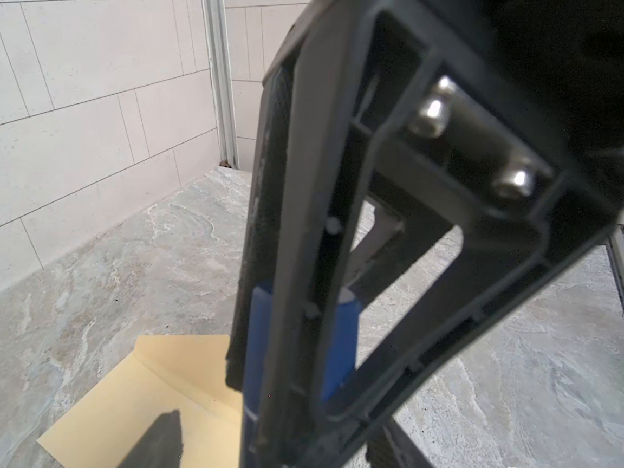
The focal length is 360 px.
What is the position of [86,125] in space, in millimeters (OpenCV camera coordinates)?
(-371, -166, 553)

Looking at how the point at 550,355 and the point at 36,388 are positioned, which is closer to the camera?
the point at 36,388

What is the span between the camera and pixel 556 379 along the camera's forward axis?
0.39 m

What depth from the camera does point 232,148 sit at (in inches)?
33.88

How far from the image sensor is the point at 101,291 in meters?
0.47

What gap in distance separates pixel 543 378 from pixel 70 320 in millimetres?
529

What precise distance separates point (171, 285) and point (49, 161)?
0.27 meters

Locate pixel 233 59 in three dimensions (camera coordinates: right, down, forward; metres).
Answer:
(-0.175, -0.356, 0.767)

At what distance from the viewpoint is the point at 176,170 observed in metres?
0.74

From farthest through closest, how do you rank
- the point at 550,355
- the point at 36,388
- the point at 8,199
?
the point at 8,199, the point at 550,355, the point at 36,388

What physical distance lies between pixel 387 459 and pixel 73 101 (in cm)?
63.4

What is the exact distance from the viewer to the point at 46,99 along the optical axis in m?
0.49

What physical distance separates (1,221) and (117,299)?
0.21 m

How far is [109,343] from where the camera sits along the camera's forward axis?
0.40m

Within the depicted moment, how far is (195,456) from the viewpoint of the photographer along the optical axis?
0.30 m

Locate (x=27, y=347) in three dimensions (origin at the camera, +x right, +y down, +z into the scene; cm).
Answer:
(-33.3, 12.4, 39.3)

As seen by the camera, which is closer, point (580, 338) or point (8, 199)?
point (580, 338)

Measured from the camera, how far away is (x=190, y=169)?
2.571 feet

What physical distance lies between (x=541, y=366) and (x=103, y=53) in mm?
712

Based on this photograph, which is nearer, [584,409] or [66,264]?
[584,409]

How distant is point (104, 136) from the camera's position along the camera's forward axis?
584 millimetres

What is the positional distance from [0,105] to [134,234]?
0.812 feet

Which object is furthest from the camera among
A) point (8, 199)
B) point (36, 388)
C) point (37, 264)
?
point (37, 264)
